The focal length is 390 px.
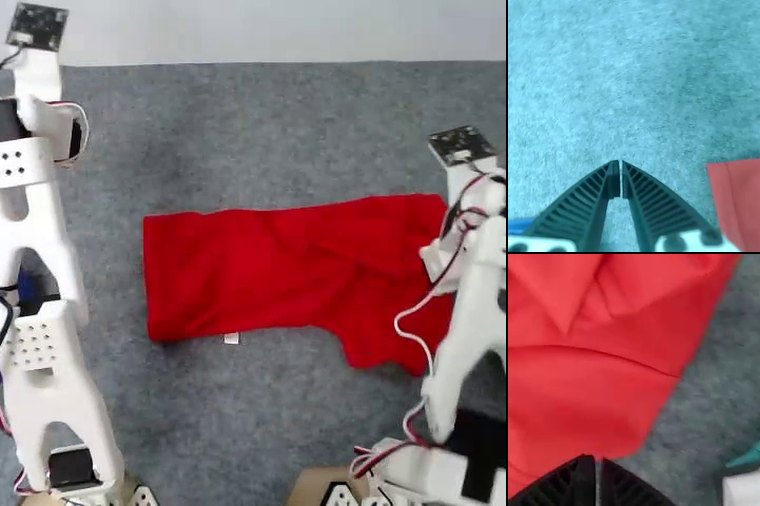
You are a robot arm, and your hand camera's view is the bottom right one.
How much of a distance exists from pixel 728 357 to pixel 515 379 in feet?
0.37

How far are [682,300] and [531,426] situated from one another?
0.10 m

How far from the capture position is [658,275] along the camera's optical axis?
0.614 feet

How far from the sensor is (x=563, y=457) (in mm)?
193

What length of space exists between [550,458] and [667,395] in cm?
7.0

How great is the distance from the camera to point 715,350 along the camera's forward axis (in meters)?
0.21

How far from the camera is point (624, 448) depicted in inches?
8.31

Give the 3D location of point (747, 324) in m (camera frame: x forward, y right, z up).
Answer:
(0.211, 0.060, 0.029)

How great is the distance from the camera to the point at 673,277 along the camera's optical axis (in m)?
0.19

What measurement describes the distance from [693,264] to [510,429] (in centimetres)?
11.7

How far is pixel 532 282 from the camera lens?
0.18 metres

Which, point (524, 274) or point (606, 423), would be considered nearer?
point (524, 274)

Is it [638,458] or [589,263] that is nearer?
[589,263]

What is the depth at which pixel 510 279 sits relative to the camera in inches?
7.63

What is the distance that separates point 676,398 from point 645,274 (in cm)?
6.9

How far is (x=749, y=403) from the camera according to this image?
0.731 feet

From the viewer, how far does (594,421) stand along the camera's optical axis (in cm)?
20.4

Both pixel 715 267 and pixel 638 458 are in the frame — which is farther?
pixel 638 458

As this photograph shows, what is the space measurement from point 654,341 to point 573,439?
0.07 m

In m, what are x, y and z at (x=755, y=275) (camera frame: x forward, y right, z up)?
(0.206, 0.062, 0.053)

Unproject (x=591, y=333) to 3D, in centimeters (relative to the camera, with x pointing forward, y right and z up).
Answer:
(19.9, -2.2, 2.3)
